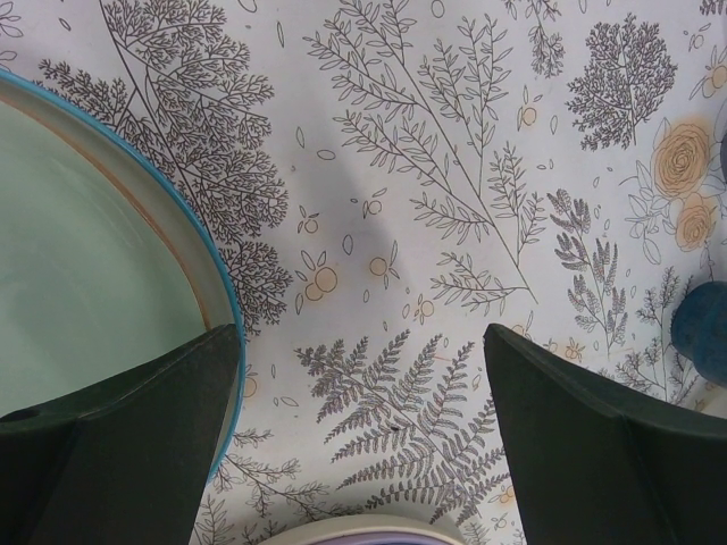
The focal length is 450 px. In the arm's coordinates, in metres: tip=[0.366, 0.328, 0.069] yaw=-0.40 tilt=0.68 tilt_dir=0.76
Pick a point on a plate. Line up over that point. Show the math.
Plate: at (115, 278)
Going straight down, the gripper lands at: (326, 293)
Offset right in the picture ~ -0.077 m
Offset up in the picture ~ 0.018 m
Picture right, in the arm's axes = (cos(yaw), sin(yaw)) = (cos(-0.40), sin(-0.40)) = (0.921, -0.389)
Picture up, in the arm's axes = (-sin(yaw), cos(yaw)) = (0.389, 0.921)
Move = offset right * picture right + offset up * picture up = -0.077 * (0.921, -0.389) + 0.018 * (0.389, 0.921) = (-0.064, 0.047) m
Target = tip + move = (0.366, 0.328) + (-0.064, 0.047) = (0.302, 0.375) m
Length of the move = sqrt((-0.064)**2 + 0.047**2) = 0.079 m
Lined up before moving (within 0.02 m)? 0.079 >= 0.02, so no
